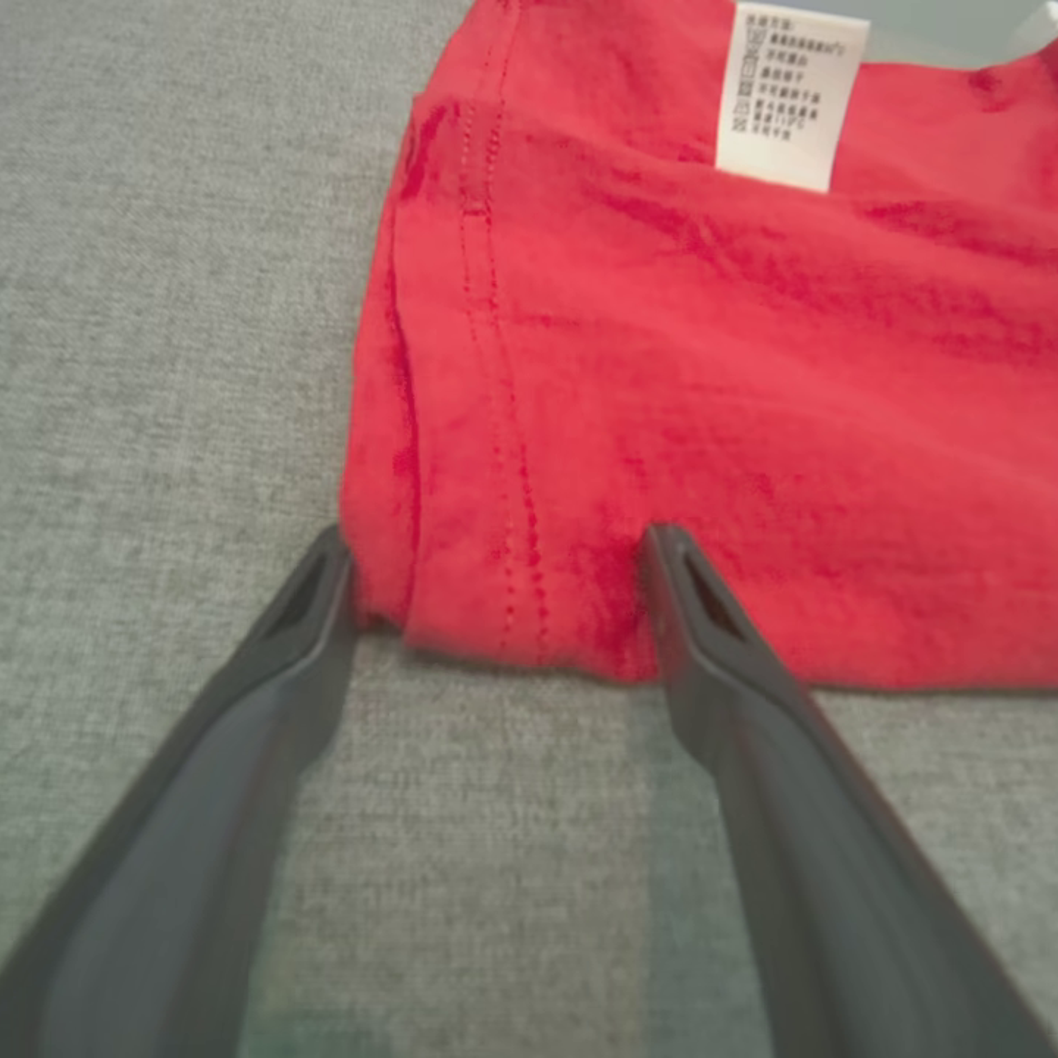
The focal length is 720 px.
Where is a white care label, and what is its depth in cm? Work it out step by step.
Position in the image: (794, 60)
Opposite edges: (725, 84), (845, 106)
Span in the image = sqrt((845 - 725)^2 + (106 - 84)^2) = 122 px
Physical span ≈ 2.4 cm
Distance = focal length * physical span / span in the image = 720 * 2.4 / 122 = 14.2 cm
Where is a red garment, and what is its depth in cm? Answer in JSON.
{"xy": [995, 391], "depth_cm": 13.2}
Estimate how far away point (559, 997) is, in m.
0.074
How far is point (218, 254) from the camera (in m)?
0.121
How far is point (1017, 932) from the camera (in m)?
0.084
